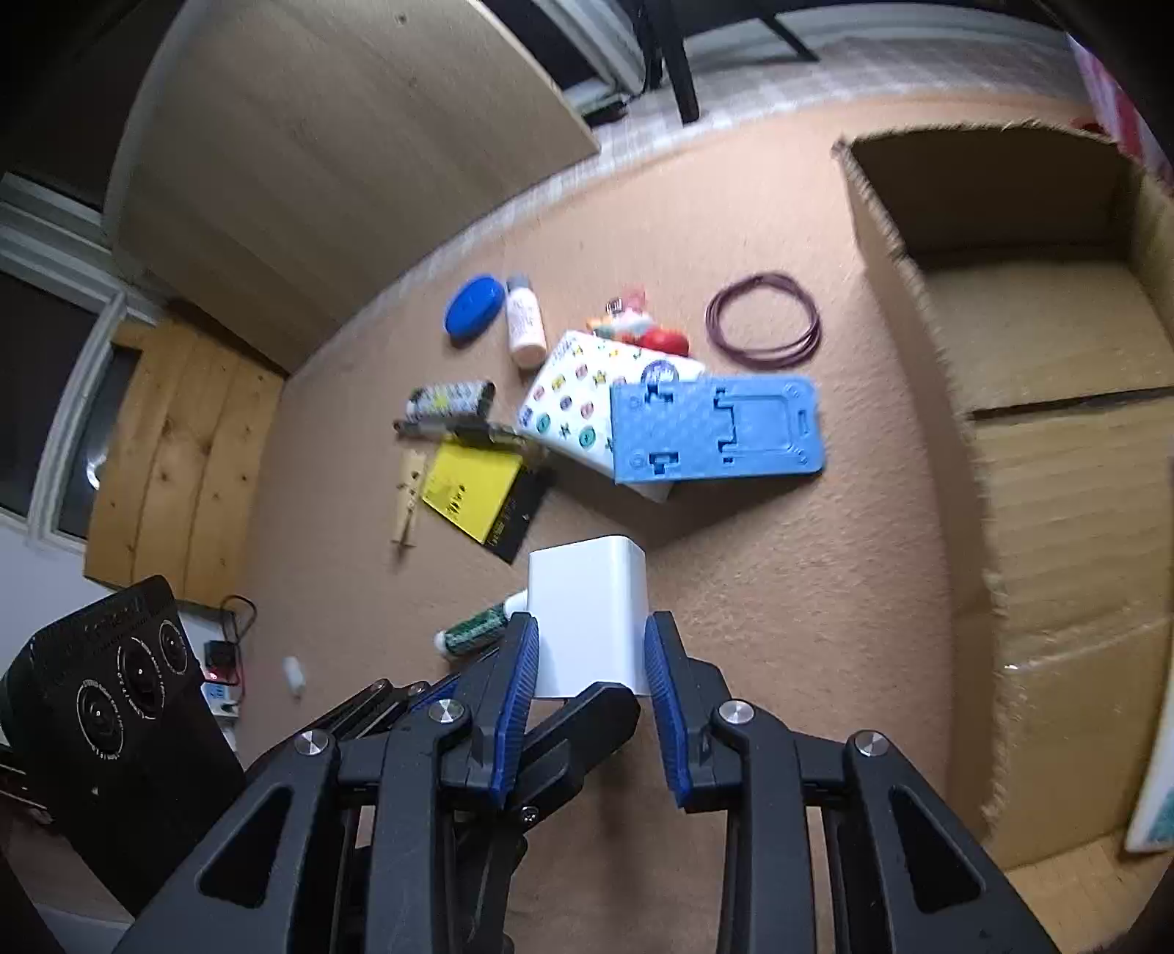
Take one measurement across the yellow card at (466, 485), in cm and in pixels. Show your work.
Physical span ≈ 4.5 cm
Edge pixels: (450, 520), (484, 449)
Span in the image = sqrt((484 - 450)^2 + (520 - 449)^2) = 79 px
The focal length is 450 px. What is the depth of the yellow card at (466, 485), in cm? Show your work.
Distance from the camera = focal length * physical span / span in the image = 450 * 4.5 / 79 = 25.6 cm
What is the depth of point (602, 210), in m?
0.253
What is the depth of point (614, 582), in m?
0.125
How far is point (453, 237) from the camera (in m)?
0.373
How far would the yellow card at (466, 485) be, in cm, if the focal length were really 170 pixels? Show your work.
Distance from the camera = focal length * physical span / span in the image = 170 * 4.5 / 79 = 9.7 cm
